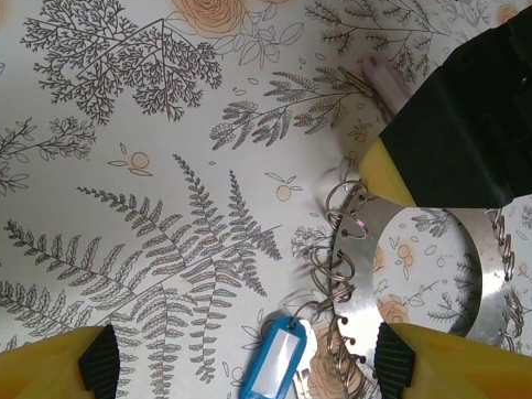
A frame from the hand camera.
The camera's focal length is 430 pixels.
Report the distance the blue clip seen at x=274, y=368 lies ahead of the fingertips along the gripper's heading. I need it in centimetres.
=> That'd be 7.2 centimetres.
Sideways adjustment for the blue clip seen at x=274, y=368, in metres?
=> It comes to 0.014 metres right.
